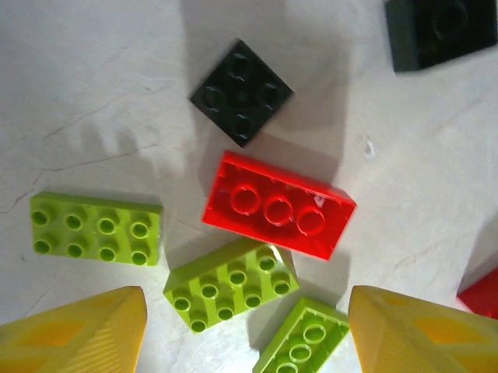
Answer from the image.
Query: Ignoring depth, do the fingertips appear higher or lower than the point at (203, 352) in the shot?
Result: higher
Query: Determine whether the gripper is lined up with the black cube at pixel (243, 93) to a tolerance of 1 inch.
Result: no
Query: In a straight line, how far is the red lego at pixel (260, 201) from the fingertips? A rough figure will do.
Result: 6 centimetres
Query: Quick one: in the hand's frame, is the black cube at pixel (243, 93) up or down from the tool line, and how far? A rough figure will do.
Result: up 5 centimetres
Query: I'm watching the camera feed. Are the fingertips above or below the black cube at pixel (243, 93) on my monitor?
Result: below
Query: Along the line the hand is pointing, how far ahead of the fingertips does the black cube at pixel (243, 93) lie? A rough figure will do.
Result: 6 centimetres
